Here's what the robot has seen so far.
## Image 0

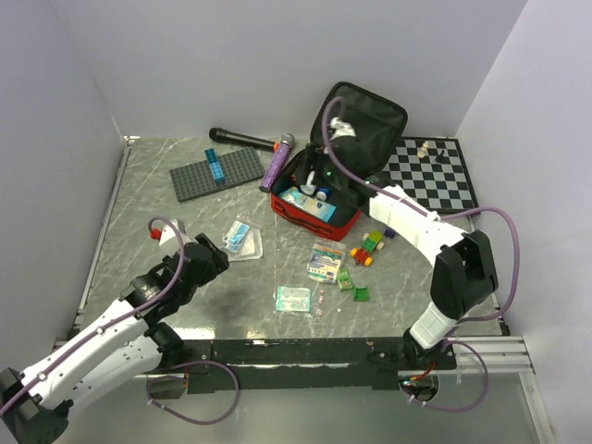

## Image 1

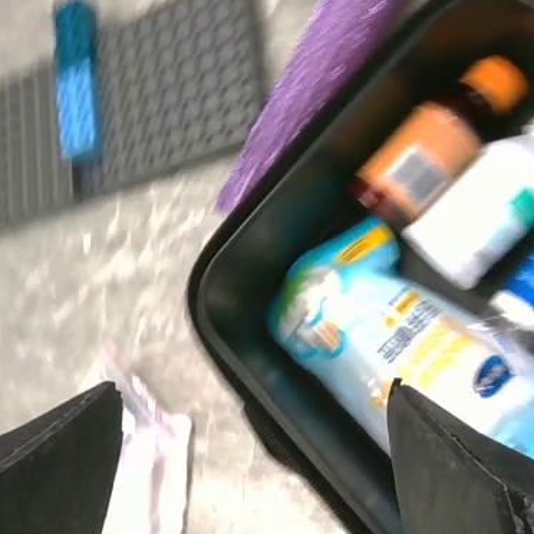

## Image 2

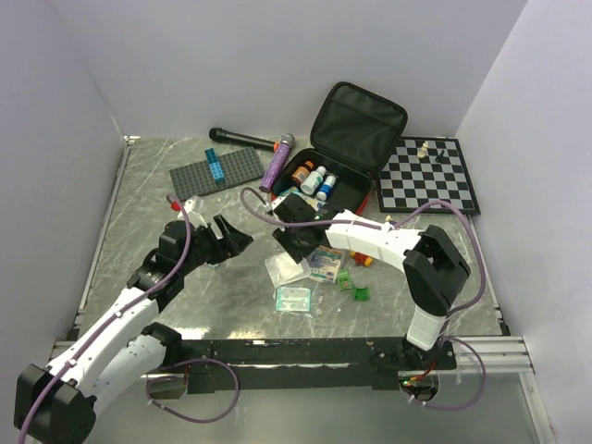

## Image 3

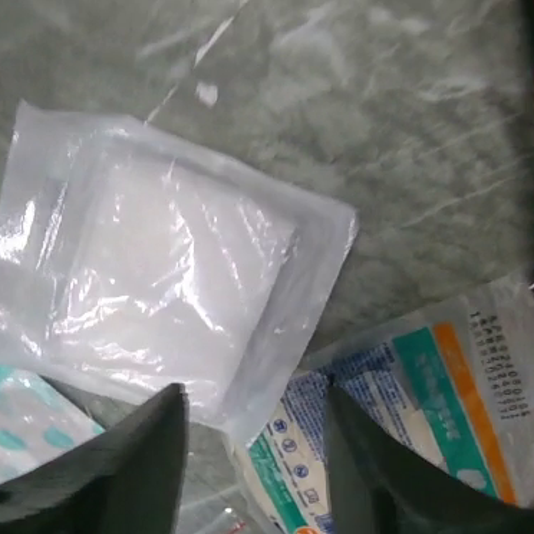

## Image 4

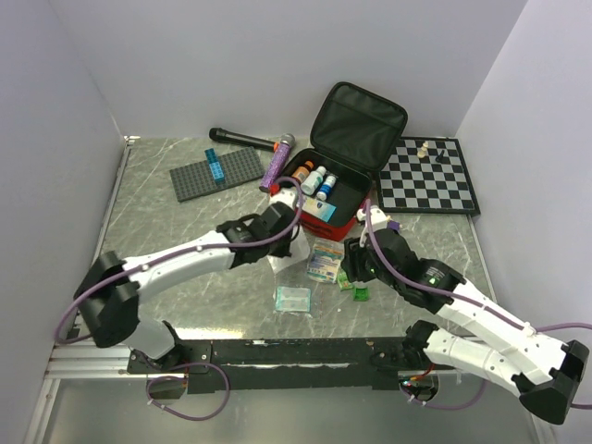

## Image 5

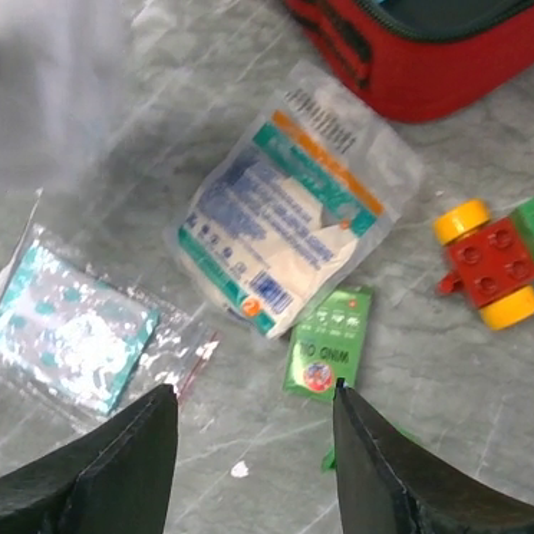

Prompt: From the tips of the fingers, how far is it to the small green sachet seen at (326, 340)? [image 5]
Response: 13.8 centimeters.

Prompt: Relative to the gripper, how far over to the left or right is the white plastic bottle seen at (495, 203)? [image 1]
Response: 11.2 centimeters to the right.

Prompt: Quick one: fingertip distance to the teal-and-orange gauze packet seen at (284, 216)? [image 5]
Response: That's about 15.9 centimeters.

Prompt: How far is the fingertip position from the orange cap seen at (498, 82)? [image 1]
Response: I'd put it at 23.5 centimeters.

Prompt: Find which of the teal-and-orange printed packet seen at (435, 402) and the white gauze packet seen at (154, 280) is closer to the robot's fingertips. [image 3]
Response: It's the white gauze packet.

